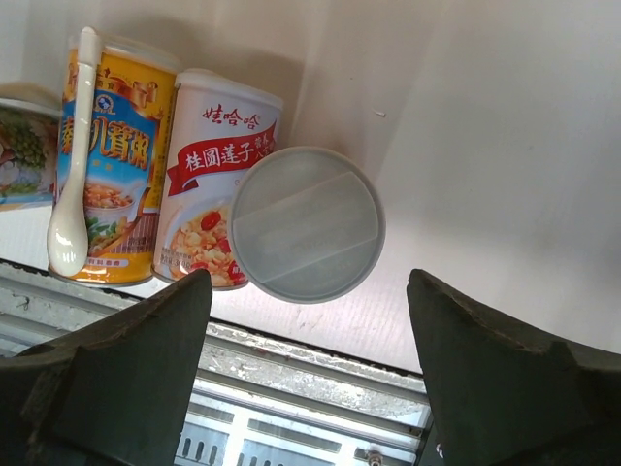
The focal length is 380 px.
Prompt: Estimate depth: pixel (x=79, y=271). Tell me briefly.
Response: Close to 21.9 cm.

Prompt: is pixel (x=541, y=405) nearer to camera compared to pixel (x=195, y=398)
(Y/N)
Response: Y

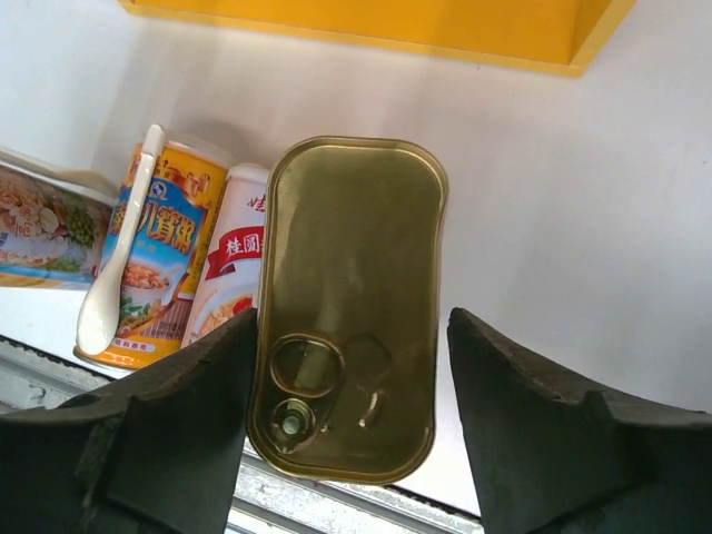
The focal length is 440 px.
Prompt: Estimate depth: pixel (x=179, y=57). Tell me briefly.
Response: Close to 33.5 cm.

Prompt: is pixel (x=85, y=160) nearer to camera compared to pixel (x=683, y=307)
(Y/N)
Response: N

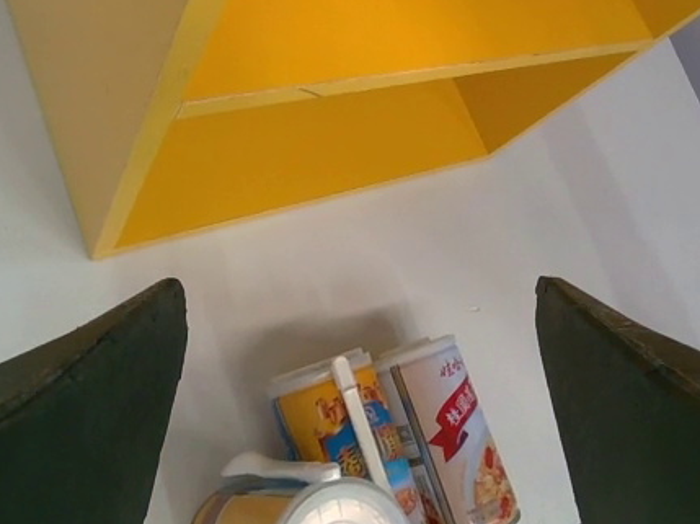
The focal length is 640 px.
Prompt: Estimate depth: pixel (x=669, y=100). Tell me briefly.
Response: Close to 72.6 cm.

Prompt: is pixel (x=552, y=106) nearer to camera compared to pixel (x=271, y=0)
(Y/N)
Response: N

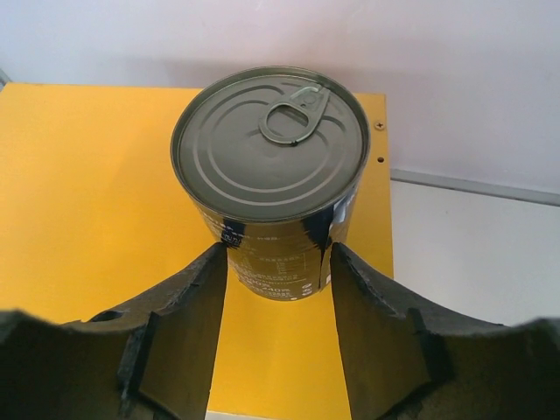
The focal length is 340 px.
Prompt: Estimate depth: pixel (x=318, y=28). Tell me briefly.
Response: Close to 45.9 cm.

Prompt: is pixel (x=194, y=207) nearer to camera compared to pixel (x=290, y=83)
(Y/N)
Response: N

